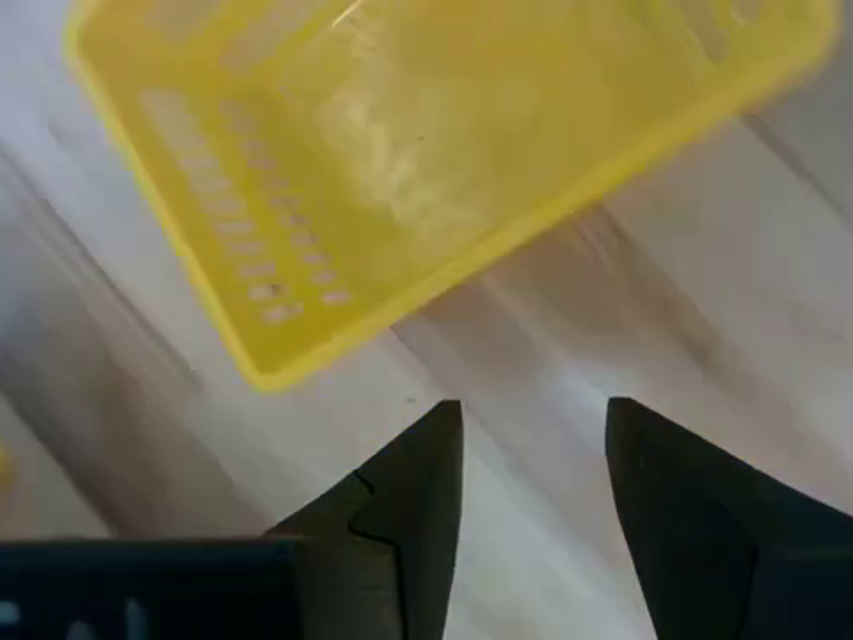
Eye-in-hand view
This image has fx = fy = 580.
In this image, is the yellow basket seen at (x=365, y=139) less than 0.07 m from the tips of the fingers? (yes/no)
No
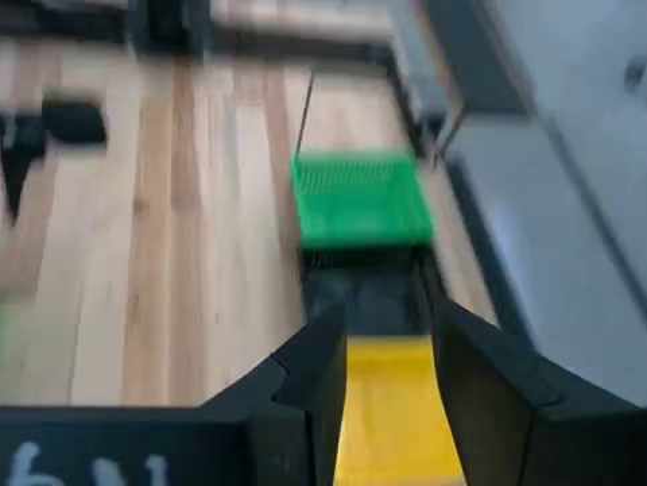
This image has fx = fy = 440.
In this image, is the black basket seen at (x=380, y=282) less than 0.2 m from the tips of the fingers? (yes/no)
No
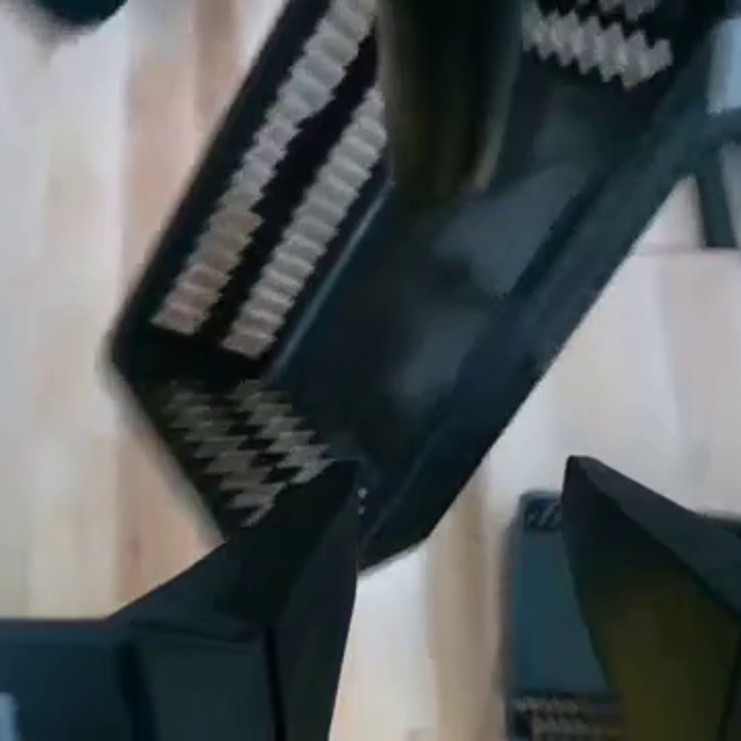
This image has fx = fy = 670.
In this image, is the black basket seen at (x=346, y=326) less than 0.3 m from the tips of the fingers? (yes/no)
Yes
